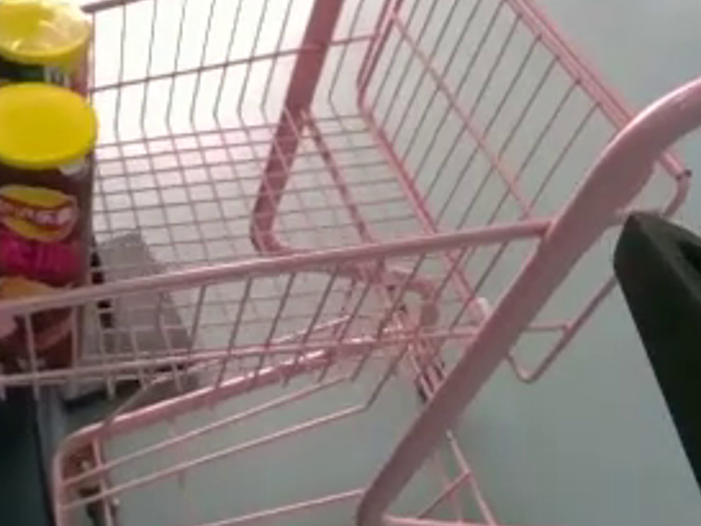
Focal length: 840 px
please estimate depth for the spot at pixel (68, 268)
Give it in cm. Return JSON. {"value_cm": 50}
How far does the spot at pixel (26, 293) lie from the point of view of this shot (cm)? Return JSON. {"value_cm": 51}
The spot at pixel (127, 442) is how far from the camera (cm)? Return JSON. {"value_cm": 120}
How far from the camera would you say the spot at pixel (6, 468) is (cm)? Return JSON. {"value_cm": 103}
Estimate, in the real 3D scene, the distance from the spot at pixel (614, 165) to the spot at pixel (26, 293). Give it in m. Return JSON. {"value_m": 0.35}
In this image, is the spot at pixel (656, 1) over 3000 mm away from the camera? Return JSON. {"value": false}
